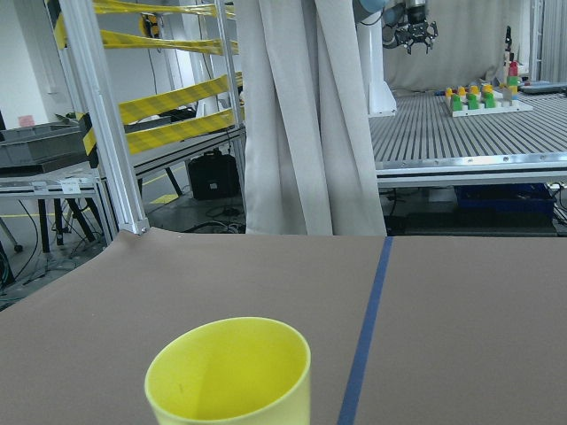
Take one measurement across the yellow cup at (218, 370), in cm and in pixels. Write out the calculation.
Actual span ~ 7.6 cm
Edge pixels: (148, 370), (309, 370)
Apparent span = 309 - 148 = 161 px
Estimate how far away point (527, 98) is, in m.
2.020
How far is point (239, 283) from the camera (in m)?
0.464
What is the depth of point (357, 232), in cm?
109.4
